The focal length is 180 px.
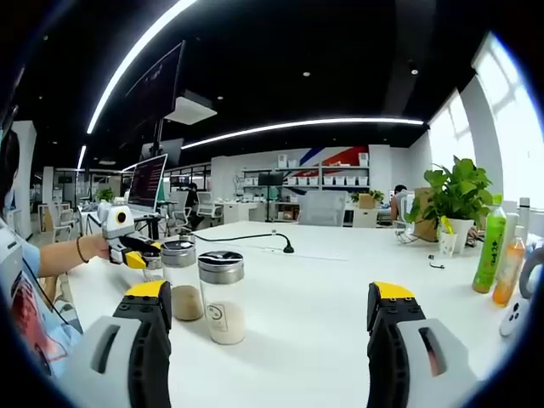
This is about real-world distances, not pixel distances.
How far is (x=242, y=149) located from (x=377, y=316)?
5739mm

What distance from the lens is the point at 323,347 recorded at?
168 mm

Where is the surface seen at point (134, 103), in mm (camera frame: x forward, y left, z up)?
(590, 674, 498)

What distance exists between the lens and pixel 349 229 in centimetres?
97.3

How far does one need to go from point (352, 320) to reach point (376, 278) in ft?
0.598

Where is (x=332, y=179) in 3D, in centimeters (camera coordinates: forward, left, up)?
(487.6, -177.2, 68.1)

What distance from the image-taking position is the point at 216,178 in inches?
213.61

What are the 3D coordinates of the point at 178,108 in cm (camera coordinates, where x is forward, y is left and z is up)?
(258.6, 164.8, 171.3)

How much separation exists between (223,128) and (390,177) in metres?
4.691

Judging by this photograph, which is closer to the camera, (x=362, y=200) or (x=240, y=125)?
(x=362, y=200)

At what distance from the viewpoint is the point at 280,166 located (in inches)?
210.34

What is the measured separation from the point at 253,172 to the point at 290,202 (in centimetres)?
142.9

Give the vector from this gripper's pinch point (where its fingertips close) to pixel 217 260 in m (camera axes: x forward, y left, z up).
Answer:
(0.058, 0.070, -0.008)

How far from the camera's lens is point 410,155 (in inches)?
150.77

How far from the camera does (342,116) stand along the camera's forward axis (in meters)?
3.347

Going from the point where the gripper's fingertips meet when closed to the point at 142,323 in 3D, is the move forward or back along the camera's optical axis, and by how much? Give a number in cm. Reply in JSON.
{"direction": "back", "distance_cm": 7.7}

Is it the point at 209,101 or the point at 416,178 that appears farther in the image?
the point at 416,178

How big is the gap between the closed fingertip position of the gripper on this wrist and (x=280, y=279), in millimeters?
287

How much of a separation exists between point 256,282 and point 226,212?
3412 millimetres

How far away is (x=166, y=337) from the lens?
0.060 meters

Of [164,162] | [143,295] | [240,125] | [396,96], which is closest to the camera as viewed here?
[143,295]

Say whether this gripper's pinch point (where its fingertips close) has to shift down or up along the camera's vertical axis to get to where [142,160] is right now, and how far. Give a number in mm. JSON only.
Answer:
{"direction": "up", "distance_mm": 545}

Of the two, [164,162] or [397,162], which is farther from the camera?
[397,162]

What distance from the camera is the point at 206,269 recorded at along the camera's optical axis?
172 millimetres

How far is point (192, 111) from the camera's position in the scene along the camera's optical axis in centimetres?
282.0

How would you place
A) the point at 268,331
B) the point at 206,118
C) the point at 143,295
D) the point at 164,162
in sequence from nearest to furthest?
the point at 143,295, the point at 268,331, the point at 164,162, the point at 206,118

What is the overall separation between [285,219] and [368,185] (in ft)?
8.535
